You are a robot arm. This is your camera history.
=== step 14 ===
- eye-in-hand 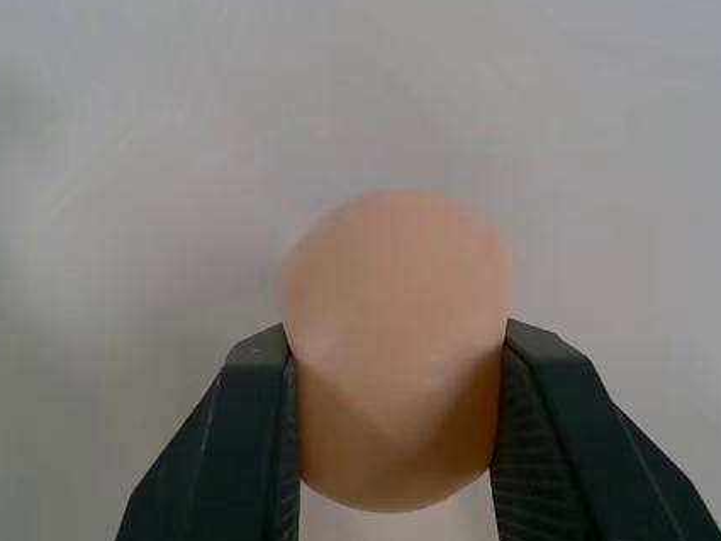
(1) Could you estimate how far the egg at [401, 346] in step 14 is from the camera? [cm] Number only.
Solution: 7.9
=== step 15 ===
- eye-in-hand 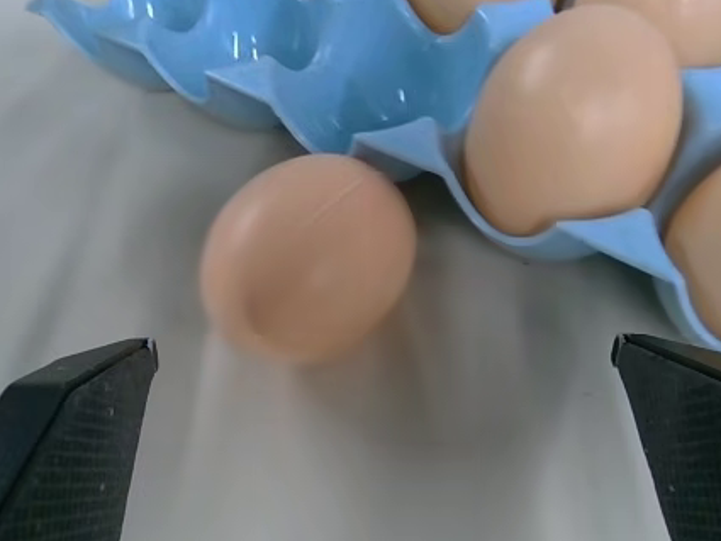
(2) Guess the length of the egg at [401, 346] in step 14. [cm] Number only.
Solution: 4.3
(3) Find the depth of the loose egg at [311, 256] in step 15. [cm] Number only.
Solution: 13.7
